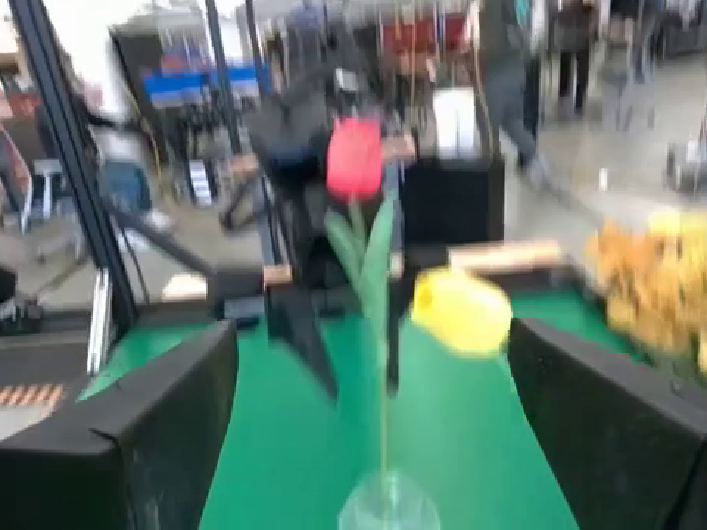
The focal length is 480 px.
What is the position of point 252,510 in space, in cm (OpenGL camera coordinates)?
(-9.9, -23.9, -45.9)

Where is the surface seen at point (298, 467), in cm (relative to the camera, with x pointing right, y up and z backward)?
(-5.9, -21.4, -50.2)

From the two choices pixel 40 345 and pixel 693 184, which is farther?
pixel 693 184

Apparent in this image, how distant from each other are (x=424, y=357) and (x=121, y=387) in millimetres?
617

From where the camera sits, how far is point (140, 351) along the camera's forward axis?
2.413 feet

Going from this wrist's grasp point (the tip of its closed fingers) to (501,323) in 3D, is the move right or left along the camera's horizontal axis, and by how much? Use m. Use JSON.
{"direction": "right", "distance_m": 0.065}

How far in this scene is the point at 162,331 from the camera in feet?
2.575

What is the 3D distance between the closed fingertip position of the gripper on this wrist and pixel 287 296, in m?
0.251

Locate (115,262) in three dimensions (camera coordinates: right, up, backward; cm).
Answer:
(-38.5, 0.4, -74.5)

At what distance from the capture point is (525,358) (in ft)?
0.331

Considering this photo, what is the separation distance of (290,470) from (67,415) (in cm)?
48.2

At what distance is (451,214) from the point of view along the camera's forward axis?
2.911 m

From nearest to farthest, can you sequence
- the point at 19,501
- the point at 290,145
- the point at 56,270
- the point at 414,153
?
the point at 19,501, the point at 290,145, the point at 414,153, the point at 56,270

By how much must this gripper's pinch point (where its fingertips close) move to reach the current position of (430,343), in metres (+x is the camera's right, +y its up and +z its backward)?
(0.105, -0.094, -0.579)

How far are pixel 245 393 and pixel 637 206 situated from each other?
3614 millimetres

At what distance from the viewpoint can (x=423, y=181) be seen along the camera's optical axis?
2891 mm

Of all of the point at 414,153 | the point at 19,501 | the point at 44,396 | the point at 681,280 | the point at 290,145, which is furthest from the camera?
the point at 414,153

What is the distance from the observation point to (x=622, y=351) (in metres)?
0.635

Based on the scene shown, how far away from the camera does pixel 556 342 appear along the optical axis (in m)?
0.091

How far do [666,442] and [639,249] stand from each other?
26.2cm

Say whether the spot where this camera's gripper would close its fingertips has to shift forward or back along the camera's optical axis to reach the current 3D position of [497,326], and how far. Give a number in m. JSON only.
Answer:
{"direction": "forward", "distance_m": 0.113}

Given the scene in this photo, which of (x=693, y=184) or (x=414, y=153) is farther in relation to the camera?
(x=693, y=184)

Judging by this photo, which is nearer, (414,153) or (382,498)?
(382,498)

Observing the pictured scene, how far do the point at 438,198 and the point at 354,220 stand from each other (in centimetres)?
265.9

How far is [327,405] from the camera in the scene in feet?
1.929

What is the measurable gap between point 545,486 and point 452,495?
0.284 ft

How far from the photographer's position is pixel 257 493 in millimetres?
475
